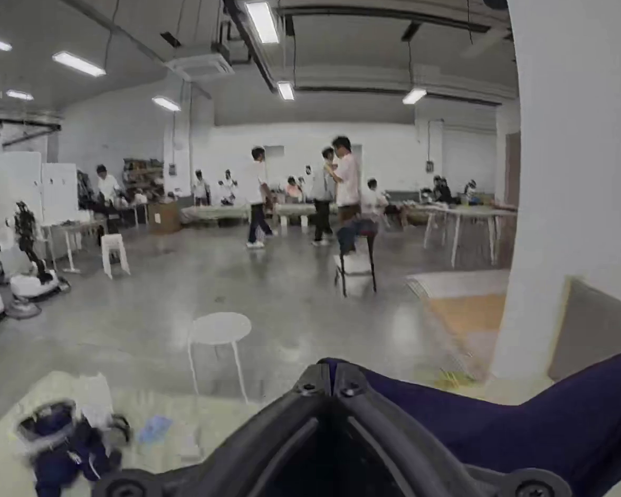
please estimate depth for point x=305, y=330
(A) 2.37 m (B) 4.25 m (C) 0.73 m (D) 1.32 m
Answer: (A)
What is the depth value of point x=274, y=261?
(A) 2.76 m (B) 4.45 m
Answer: (B)
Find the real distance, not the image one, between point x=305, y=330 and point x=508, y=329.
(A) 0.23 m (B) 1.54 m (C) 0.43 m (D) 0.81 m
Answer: (B)
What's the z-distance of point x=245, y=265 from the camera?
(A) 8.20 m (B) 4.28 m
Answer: (B)
